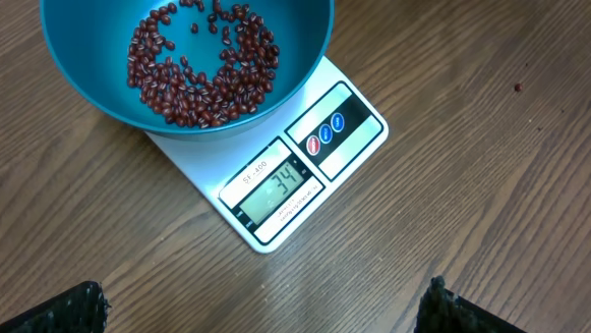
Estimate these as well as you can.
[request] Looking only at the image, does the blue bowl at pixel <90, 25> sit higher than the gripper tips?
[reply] yes
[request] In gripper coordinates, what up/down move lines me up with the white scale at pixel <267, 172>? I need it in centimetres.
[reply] down: 3
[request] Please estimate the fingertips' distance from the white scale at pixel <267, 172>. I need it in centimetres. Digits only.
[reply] 17
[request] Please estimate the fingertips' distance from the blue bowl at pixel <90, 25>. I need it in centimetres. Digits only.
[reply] 22
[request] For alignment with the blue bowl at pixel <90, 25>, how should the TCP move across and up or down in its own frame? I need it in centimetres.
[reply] left: 12 and up: 7
